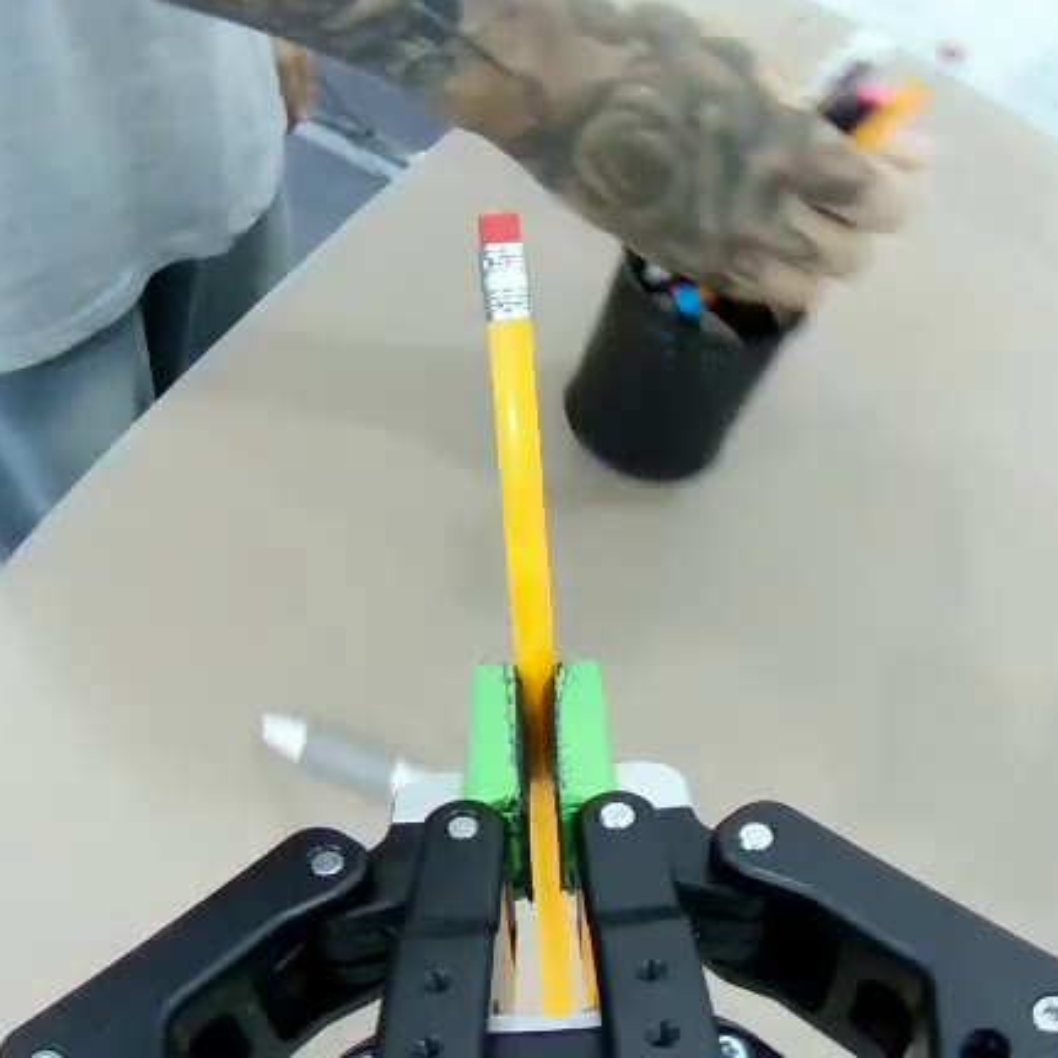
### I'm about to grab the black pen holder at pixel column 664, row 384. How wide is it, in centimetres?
7 cm

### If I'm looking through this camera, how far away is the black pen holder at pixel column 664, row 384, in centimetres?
35 cm

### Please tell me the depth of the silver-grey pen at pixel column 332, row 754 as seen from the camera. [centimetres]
30 cm

